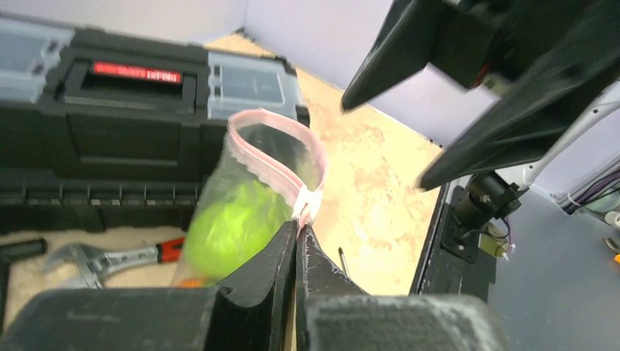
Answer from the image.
Which of the spot at (561, 221) or the spot at (305, 61) is the shorter distance from the camera? Answer: The spot at (561, 221)
please estimate depth for the spot at (380, 214)
(Unit: inches) Answer: 23.9 inches
What distance is there between the spot at (380, 214) and the spot at (561, 221) (inches)? Answer: 19.5 inches
Depth reading at the spot at (552, 332) (inches)? Answer: 21.0 inches
Depth to the spot at (552, 55), please. (Unit: inches) Answer: 5.2 inches
What is the depth value of the spot at (338, 86) (inches)? Answer: 37.1 inches
